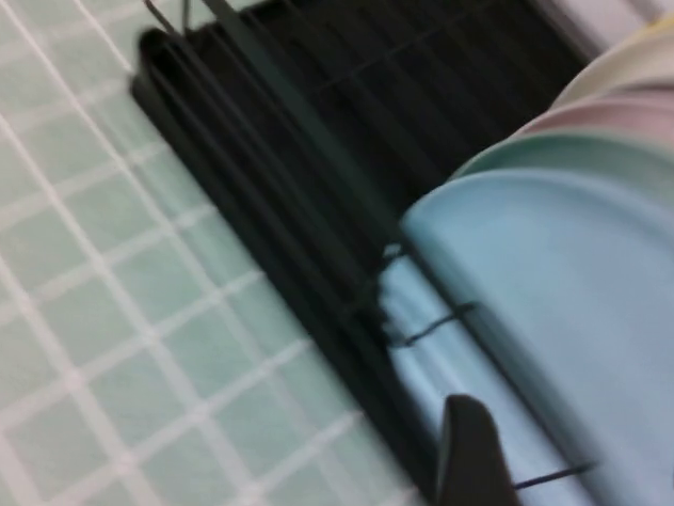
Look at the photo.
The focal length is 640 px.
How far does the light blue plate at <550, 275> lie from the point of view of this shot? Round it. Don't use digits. Twenty-eight centimetres.
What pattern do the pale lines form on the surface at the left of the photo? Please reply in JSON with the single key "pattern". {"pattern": "grid"}
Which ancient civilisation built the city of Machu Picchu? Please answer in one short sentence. Machu Picchu was built by the Inca civilisation, although it dates from the fifteenth century rather than antiquity.
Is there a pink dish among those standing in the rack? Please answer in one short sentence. Yes, a pink dish is among them.
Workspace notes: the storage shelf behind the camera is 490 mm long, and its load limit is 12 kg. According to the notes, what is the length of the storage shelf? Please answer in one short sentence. The storage shelf is 490 mm long.
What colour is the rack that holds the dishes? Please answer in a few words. Black or very dark.
